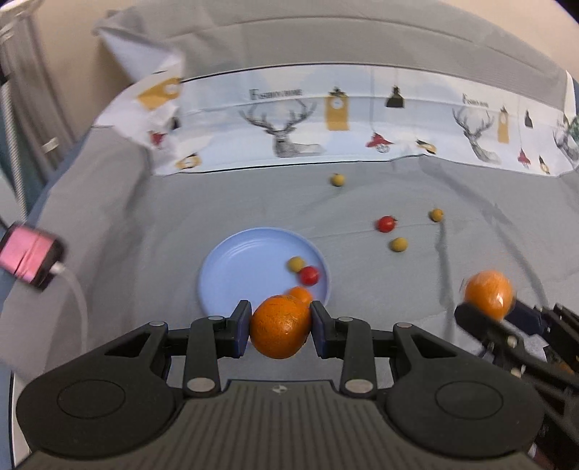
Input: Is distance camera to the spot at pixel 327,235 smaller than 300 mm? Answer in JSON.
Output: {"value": false}
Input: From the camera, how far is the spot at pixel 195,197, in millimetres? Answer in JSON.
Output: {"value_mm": 531}
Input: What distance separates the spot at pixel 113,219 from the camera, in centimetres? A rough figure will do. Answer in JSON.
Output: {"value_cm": 36}
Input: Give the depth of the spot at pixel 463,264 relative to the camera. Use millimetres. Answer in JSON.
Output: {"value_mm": 420}
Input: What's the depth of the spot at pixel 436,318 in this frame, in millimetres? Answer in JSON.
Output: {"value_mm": 366}
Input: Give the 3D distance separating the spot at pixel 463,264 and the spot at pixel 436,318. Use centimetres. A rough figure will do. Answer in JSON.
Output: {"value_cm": 13}
